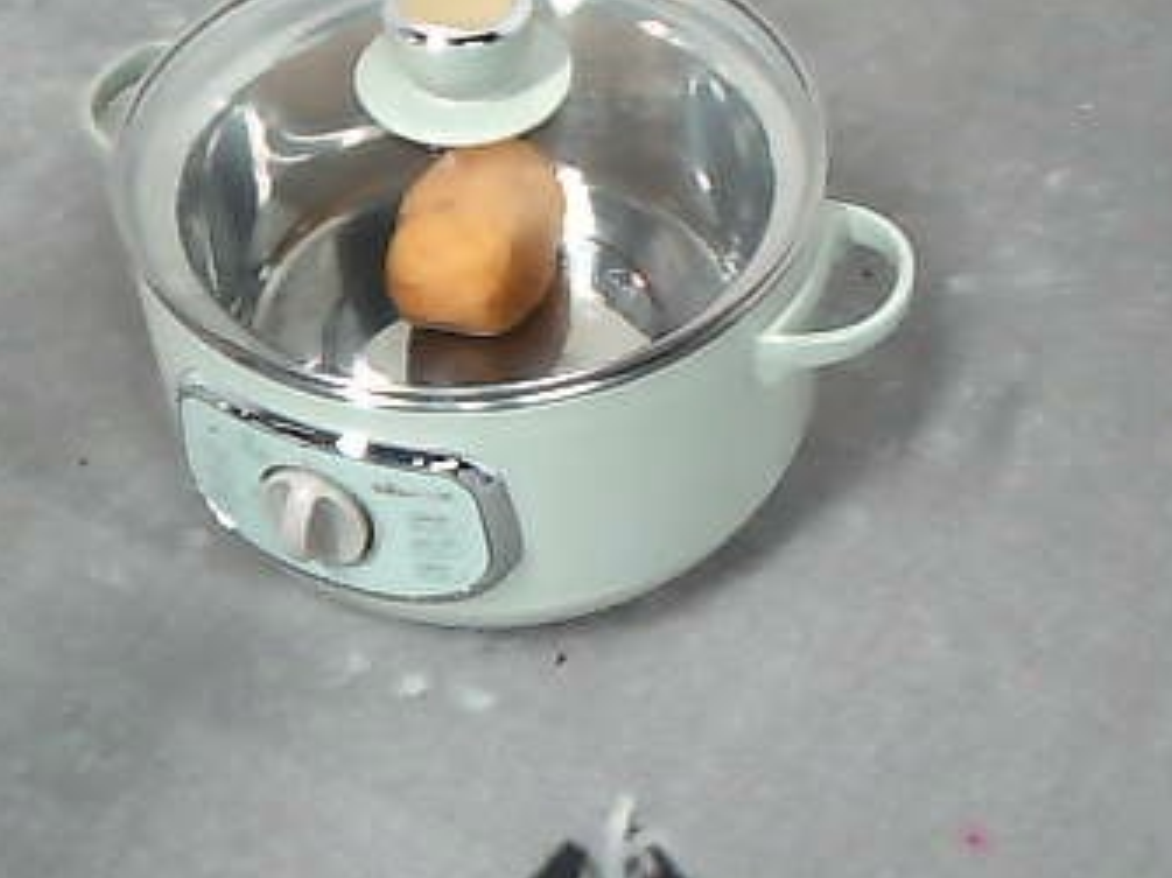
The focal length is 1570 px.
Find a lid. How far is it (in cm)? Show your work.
Position in the image: (281, 131)
Edges: (117, 167), (823, 167)
Apparent span = 823 - 117 = 706 px
True span ≈ 24.2 cm
Depth = focal length × true span / apparent span = 1570 × 24.2 / 706 = 53.8 cm
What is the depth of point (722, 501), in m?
0.55
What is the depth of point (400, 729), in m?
0.56
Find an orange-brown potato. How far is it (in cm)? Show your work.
Position in the image: (481, 211)
Edges: (395, 222), (558, 247)
Apparent span = √((558 - 395)² + (247 - 222)²) = 165 px
True span ≈ 6.0 cm
Depth = focal length × true span / apparent span = 1570 × 6.0 / 165 = 57.1 cm
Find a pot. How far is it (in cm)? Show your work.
Position in the image: (551, 470)
Edges: (163, 370), (824, 175)
Apparent span = √((824 - 163)² + (370 - 175)²) = 689 px
True span ≈ 23.0 cm
Depth = focal length × true span / apparent span = 1570 × 23.0 / 689 = 52.4 cm
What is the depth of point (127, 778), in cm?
54.4
